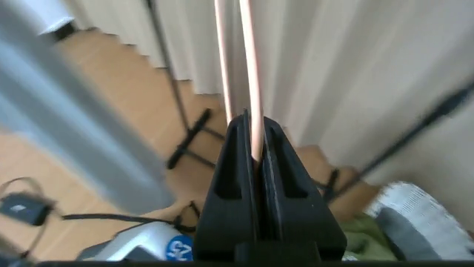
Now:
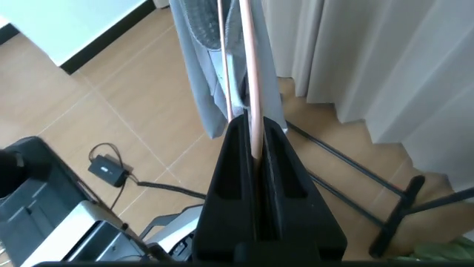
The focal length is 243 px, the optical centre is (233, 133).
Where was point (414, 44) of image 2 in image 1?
[309, 58]
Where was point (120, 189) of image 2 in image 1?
[41, 227]
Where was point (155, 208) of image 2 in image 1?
[87, 240]
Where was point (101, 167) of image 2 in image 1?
[16, 206]
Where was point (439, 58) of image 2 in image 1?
[328, 69]
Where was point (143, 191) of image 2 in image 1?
[70, 225]
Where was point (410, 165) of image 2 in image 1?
[327, 163]
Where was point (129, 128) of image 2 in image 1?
[50, 158]
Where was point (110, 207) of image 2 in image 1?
[28, 249]
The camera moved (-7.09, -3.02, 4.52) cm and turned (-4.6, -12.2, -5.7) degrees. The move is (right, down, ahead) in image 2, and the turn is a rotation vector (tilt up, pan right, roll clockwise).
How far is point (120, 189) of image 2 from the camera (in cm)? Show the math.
Same point in image 1: (41, 227)
Lens distortion: small
Without the rotation = (41, 227) rotated by (4.6, 12.2, 5.7) degrees = (111, 181)
Parallax in x = 111 - 120 = -9 px, too small to triangulate
Depth by eye ≈ 123.8 cm
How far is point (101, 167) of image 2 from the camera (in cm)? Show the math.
Same point in image 1: (16, 206)
Lens distortion: small
Without the rotation = (16, 206) rotated by (4.6, 12.2, 5.7) degrees = (94, 160)
Parallax in x = 94 - 101 = -7 px, too small to triangulate
Depth by eye ≈ 127.4 cm
